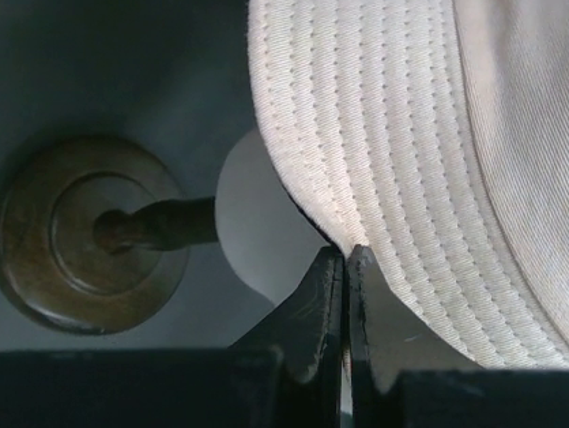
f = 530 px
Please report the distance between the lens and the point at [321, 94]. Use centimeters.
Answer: That's 14.1 cm.
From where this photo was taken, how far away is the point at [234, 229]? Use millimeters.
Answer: The camera is 263 mm from the point at [234, 229].
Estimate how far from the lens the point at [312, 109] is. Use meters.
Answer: 0.141 m from the camera.
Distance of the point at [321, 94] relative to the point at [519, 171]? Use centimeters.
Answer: Roughly 5.5 cm.
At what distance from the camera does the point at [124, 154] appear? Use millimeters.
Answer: 442 mm.
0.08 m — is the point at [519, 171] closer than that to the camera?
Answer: nope
